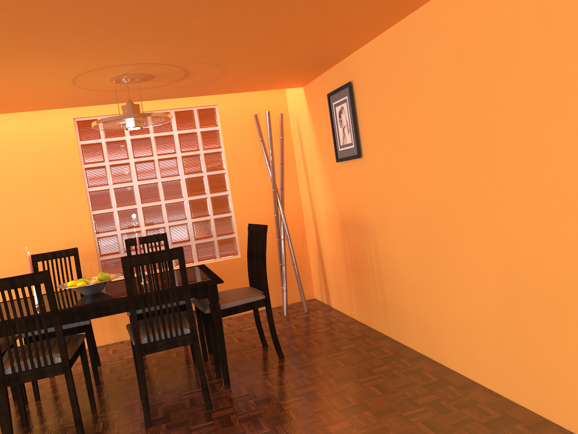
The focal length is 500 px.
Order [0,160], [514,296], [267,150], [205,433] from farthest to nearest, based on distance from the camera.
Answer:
[267,150], [0,160], [205,433], [514,296]

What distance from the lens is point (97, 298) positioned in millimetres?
2587

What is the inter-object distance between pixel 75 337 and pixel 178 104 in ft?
6.77

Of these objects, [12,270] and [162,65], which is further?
[12,270]

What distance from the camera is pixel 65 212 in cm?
370

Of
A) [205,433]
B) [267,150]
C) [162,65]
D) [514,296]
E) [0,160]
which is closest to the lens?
[514,296]

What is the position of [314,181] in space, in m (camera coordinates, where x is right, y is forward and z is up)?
(0.20, 3.87, 0.27)

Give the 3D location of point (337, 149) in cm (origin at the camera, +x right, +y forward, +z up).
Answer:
(32, 333, 45)

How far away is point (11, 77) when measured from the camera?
2.41 meters

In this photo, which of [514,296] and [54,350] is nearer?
[514,296]

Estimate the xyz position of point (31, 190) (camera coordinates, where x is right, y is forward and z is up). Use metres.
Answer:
(-1.87, 3.63, 0.19)

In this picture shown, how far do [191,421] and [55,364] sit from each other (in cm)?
66

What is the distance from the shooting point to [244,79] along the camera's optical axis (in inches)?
126

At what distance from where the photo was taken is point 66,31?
75.2 inches

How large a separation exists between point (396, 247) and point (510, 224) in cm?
93

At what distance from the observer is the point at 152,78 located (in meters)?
2.84

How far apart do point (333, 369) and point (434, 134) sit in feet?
4.36

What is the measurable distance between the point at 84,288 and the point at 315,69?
1917 mm

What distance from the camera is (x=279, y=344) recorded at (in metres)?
2.95

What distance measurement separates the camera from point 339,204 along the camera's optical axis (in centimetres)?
348

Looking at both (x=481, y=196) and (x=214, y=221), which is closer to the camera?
(x=481, y=196)

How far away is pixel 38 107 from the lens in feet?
10.4

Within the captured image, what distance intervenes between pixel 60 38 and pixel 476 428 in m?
2.21
